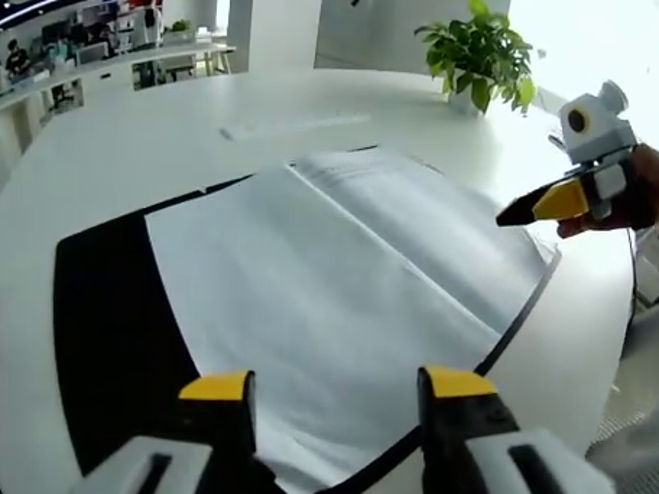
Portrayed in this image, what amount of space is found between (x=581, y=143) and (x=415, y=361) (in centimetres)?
25.2

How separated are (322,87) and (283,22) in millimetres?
2182

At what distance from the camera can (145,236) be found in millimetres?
256

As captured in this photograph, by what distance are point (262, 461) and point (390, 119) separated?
0.62 meters

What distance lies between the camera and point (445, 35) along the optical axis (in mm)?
706

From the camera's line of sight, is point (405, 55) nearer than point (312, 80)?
No

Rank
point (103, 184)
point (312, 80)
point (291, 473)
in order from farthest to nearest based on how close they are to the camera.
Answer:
1. point (312, 80)
2. point (103, 184)
3. point (291, 473)

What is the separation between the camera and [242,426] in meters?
0.07

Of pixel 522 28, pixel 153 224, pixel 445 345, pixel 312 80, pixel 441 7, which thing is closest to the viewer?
pixel 445 345

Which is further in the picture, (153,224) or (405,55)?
(405,55)

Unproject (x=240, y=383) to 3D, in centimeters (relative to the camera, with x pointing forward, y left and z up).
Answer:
(9.6, 3.1, -4.8)

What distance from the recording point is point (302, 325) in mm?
204

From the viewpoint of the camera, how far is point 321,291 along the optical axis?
0.23m

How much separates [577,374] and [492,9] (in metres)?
2.72

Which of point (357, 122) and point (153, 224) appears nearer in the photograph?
point (153, 224)

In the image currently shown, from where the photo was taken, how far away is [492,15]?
23.64 inches

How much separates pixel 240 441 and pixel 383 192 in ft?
0.97

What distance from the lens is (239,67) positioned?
2459 mm

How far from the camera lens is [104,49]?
7.933 ft

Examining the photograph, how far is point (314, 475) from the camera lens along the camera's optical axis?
0.13 m

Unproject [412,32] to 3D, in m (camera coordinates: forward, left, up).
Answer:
(2.270, -0.778, 2.010)

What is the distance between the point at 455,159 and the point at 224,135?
385 mm

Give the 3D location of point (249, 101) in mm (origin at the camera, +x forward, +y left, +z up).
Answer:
(604, 180, 319)
